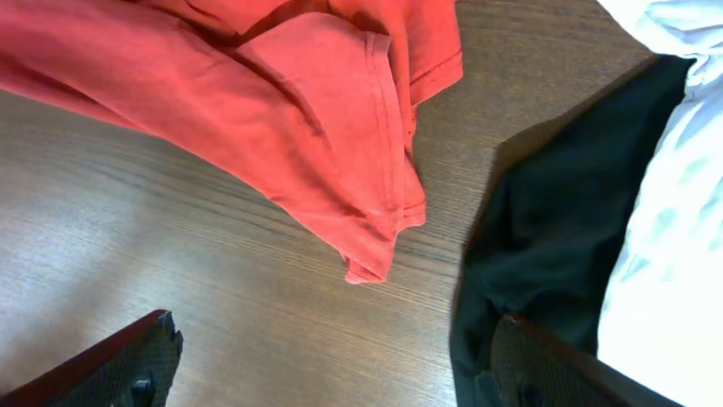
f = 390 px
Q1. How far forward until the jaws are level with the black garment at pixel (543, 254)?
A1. Something like 134 millimetres.

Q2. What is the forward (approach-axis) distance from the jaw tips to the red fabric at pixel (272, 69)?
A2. Around 197 millimetres forward.

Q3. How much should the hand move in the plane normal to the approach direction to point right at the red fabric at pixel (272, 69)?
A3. To line the gripper up with the red fabric at pixel (272, 69) in its own frame, it should move 43 millimetres to the left and 36 millimetres up.

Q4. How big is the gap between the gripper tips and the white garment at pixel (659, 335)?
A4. I estimate 238 millimetres.

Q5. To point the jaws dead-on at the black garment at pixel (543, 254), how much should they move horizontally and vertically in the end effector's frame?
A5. It's 130 millimetres to the right and 67 millimetres down in the gripper's frame.

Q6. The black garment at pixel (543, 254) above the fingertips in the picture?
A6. Yes.

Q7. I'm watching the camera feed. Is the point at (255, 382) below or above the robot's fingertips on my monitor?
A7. In the photo, the point at (255, 382) is below the robot's fingertips.

